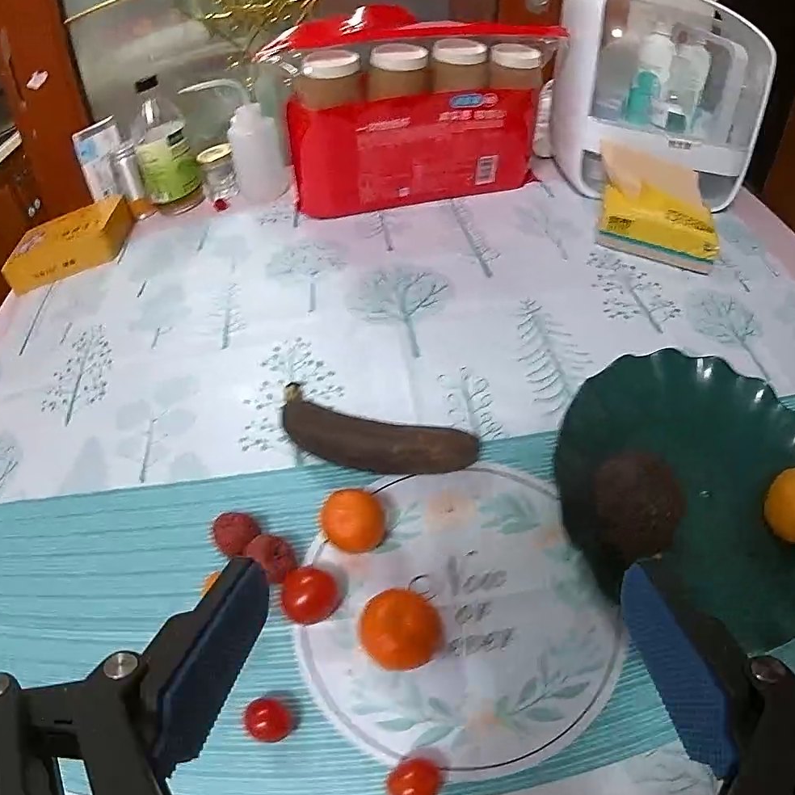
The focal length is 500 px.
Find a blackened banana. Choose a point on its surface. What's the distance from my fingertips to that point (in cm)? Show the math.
Where the fingertips would meet: at (438, 560), depth: about 13.1 cm
Blackened banana: at (382, 442), depth: about 30.8 cm
Ahead = object depth - fingertip depth = 30.8 - 13.1 = 17.7 cm
Right of the fingertips: about -3.5 cm
Down from the fingertips: about -2.8 cm
Total distance = sqrt(ahead^2 + right^2 + down^2) = sqrt(17.7^2 + (-3.5)^2 + (-2.8)^2) = 18.3 cm
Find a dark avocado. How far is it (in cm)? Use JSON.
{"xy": [637, 506], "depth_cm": 25.7}
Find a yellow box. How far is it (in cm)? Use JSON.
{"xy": [67, 244], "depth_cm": 45.2}
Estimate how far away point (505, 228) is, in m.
0.504
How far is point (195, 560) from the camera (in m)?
0.289
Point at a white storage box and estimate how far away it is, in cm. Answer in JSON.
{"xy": [669, 94], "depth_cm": 45.6}
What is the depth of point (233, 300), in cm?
43.4
